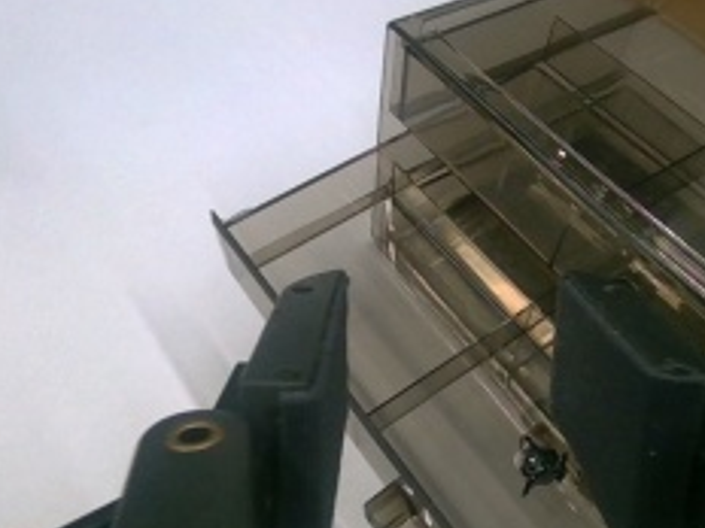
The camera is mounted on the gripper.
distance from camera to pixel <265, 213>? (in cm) About 20.9 centimetres.
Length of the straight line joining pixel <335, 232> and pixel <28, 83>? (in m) My estimate is 0.180 metres.
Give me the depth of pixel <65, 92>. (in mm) Roughly 336 millimetres.
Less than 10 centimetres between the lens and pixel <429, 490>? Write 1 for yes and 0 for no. 0
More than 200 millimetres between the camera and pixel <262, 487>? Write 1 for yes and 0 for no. 0
